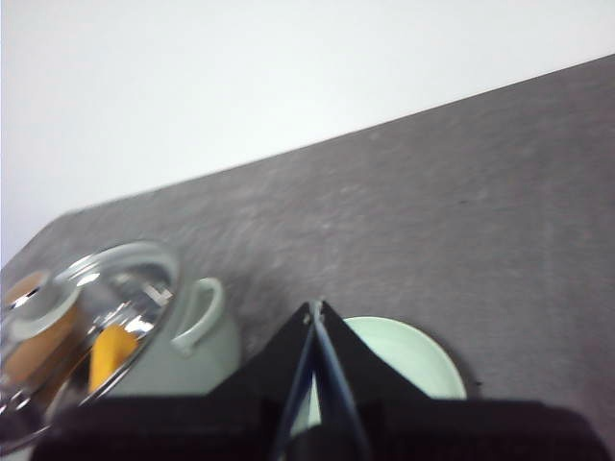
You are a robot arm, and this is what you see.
Pick the one closer to the gripper's fingertips: the plate seen at <405, 361> or the lid seen at <90, 308>?
Answer:
The plate
To reach the corn seen at <110, 352>, which way would the plate seen at <405, 361> need to slide across the image, right or left?
Answer:
Left
Would the gripper fingertips undershoot the corn seen at <110, 352> given a forward move of 20 inches? (yes/no)
Answer:
No
